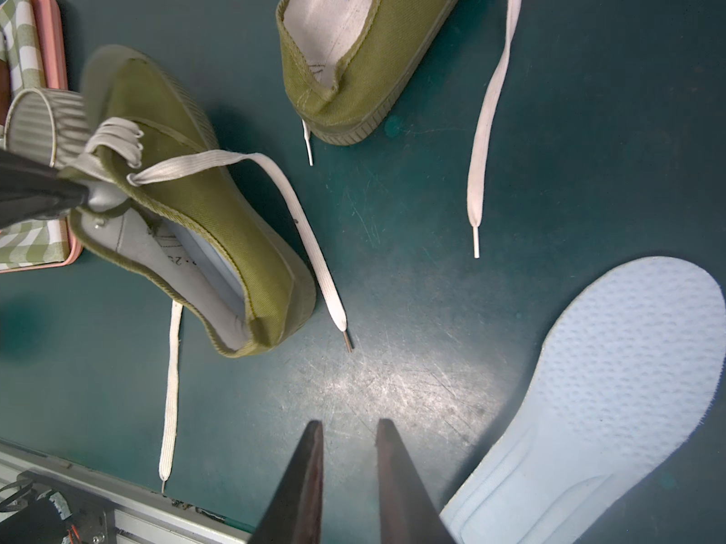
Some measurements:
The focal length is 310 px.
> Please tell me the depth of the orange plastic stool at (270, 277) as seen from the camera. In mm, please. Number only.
not in the image
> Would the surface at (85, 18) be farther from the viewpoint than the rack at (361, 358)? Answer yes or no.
not in frame
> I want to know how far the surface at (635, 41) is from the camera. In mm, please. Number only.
196
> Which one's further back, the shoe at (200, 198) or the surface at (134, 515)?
surface at (134, 515)
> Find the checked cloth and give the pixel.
(22, 240)
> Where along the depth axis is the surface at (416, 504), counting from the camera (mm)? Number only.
65
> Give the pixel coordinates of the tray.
(58, 43)
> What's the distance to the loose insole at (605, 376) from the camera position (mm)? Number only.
207
